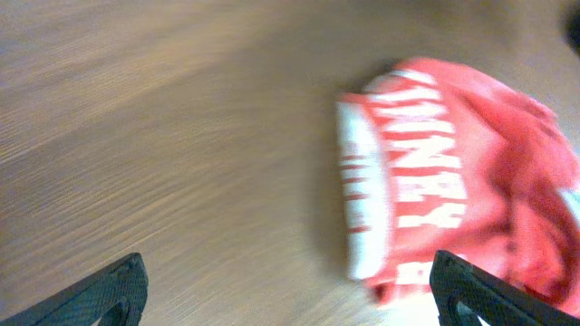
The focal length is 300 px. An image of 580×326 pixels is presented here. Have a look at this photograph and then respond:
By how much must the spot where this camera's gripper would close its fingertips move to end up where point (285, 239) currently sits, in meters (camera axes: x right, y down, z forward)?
(-0.004, 0.033, 0.164)

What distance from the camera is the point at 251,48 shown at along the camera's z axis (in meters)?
0.263

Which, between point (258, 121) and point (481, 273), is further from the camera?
point (258, 121)

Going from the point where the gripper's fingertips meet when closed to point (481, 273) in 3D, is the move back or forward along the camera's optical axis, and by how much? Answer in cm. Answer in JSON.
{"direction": "back", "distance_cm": 2.0}

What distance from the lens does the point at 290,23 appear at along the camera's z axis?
0.272 meters

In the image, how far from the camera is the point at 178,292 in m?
0.239

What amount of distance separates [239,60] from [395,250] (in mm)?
208

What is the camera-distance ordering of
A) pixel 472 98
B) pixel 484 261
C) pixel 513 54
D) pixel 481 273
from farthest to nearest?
pixel 513 54 > pixel 472 98 > pixel 484 261 > pixel 481 273

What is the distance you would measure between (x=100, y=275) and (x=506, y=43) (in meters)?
0.411

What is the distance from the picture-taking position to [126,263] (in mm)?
85

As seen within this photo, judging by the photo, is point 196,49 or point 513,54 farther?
point 513,54

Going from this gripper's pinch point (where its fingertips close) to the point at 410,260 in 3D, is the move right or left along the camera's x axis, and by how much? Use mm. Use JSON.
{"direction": "right", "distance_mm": 97}

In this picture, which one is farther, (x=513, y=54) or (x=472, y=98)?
(x=513, y=54)

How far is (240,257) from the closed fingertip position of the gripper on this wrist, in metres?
0.168

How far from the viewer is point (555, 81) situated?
332mm

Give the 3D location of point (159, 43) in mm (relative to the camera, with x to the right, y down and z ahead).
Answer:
(-112, -102, 247)

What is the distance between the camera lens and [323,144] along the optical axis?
271 mm

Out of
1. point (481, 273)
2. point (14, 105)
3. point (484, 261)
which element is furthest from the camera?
point (484, 261)

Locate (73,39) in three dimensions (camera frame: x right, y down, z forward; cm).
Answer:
(-17.5, -10.0, 23.4)

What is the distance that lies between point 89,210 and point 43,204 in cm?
3.3

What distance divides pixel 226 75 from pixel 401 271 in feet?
0.720

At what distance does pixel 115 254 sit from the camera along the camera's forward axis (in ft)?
0.760

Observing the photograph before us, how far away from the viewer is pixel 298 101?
26.9 cm

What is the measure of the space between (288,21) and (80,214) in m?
0.241

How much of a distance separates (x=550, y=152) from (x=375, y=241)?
0.629 ft

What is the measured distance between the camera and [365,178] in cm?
23.6

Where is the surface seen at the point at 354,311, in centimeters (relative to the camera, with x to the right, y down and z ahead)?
(5.9, 13.6, 26.9)
